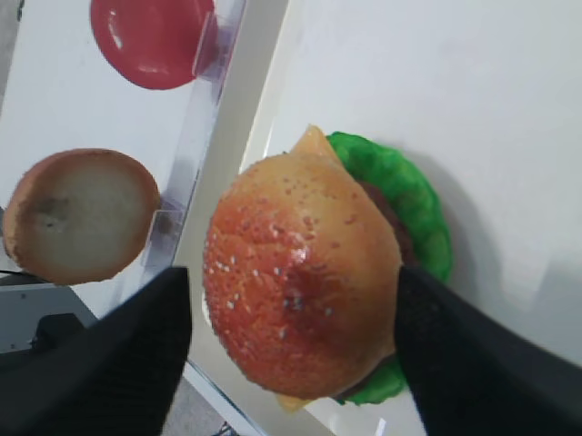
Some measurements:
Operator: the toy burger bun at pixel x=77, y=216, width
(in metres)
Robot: 0.091 meters
